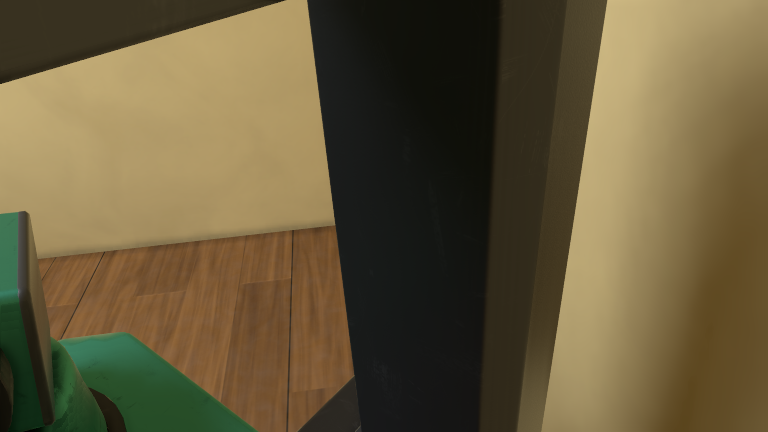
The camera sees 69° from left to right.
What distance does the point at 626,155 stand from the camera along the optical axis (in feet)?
1.235

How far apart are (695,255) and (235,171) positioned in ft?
6.160

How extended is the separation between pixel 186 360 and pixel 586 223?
4.860ft

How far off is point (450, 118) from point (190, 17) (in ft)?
0.409

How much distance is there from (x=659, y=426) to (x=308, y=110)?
1.713 m

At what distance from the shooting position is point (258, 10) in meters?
1.753

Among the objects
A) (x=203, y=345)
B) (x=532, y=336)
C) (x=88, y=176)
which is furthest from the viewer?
(x=88, y=176)

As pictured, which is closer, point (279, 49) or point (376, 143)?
point (376, 143)

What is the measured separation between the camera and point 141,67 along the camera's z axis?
5.920 feet

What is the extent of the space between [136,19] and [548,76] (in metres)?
0.130

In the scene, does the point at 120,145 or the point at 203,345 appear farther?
the point at 120,145

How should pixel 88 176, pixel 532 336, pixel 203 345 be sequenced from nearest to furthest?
1. pixel 532 336
2. pixel 203 345
3. pixel 88 176

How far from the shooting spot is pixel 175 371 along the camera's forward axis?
0.436 m

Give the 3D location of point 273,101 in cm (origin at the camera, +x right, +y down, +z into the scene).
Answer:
(-37.7, -39.0, 191.7)

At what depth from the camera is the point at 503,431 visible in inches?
9.96

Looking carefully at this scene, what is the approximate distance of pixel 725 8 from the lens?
0.269m

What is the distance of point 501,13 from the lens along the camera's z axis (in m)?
0.152

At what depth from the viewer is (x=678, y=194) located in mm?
323

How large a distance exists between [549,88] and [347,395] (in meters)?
0.291

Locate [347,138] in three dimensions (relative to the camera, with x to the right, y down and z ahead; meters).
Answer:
(-0.014, -0.030, 0.215)

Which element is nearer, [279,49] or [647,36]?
[647,36]

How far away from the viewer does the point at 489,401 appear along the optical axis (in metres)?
0.240

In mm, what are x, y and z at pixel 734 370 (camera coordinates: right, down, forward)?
(182, 80, 292)
